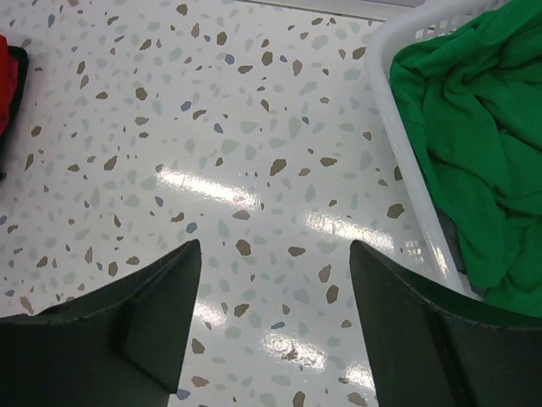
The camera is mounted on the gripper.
* **gripper advance to level with the green cloth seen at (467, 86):** 20 cm
* **forward reach from the gripper tips to the basket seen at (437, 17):** 21 cm
* **side shift to align with the green cloth:** 18 cm right
* **the basket left-right relation to gripper:** right
